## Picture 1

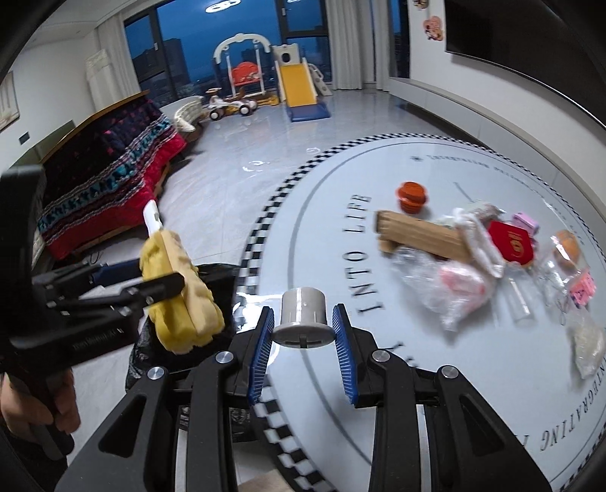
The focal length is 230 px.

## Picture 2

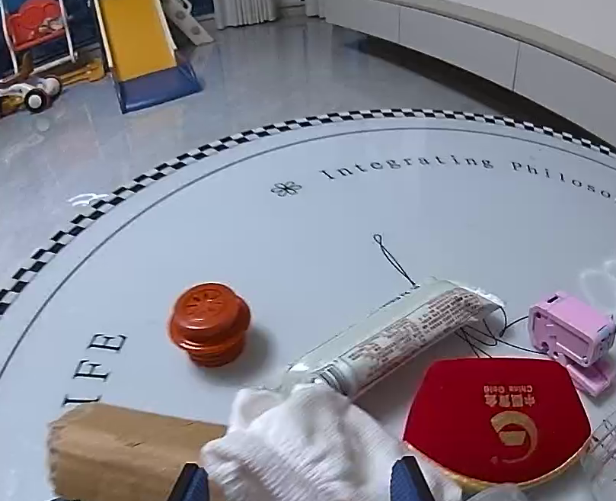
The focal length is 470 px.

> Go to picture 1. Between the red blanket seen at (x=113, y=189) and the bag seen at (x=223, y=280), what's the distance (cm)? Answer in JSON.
{"answer_cm": 78}
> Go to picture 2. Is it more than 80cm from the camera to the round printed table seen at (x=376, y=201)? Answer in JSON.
{"answer": false}
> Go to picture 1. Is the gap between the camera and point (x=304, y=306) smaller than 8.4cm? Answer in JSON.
{"answer": false}
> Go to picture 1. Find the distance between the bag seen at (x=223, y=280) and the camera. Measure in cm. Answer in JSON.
{"answer_cm": 50}
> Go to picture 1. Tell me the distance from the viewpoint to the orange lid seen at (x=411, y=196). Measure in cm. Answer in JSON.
{"answer_cm": 27}
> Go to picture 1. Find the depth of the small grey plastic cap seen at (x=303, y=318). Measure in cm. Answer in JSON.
{"answer_cm": 10}
